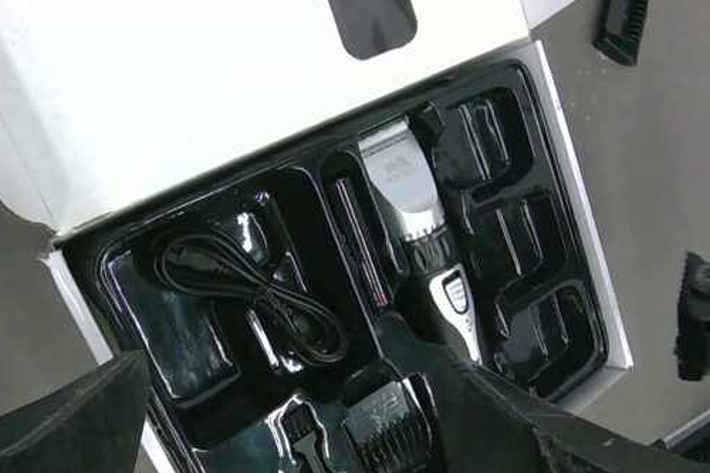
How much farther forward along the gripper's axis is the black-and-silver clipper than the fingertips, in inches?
About 4.0 inches.
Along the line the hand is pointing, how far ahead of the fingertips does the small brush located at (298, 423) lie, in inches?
About 1.4 inches.
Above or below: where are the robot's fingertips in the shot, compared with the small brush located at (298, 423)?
Above.
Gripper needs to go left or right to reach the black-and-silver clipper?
Right.
